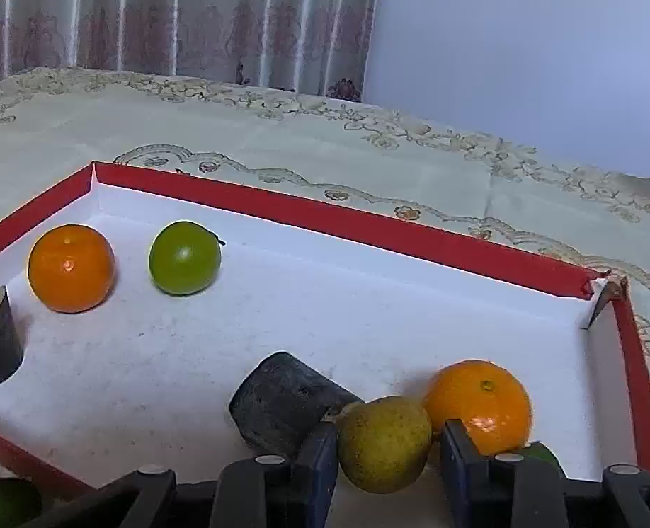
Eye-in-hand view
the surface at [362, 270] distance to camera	0.280 m
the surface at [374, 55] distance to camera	1.221 m
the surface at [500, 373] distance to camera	0.178 m
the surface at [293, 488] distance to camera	0.092 m
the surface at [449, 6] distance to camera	1.042 m
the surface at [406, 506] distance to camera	0.167 m
